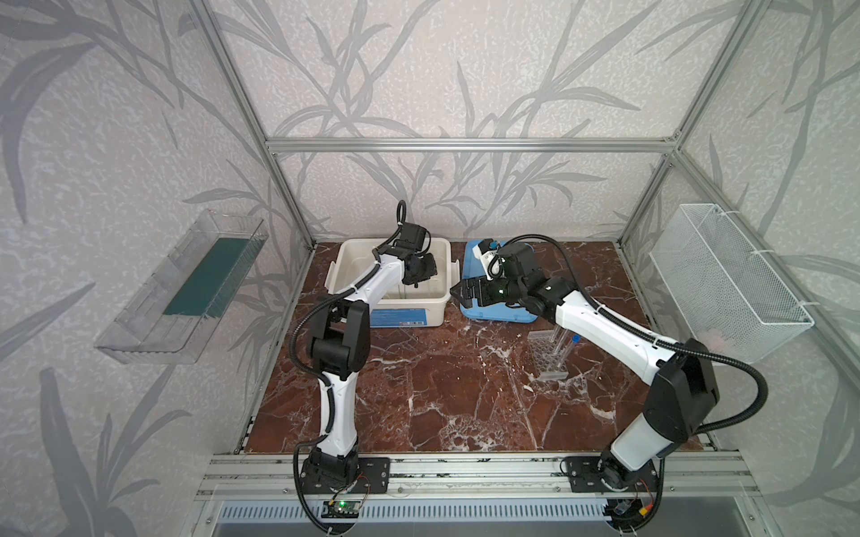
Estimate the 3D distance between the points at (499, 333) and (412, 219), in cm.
52.3
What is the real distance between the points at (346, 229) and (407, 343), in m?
0.529
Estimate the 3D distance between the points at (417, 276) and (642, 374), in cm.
56.3
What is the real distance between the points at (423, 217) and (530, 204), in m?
0.385
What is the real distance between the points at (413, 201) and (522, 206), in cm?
38.8
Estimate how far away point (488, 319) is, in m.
1.016
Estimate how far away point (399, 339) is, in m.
0.982
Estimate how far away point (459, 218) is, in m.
1.211
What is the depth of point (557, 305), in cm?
57.5
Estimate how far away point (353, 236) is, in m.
1.269
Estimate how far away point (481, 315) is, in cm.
101.9
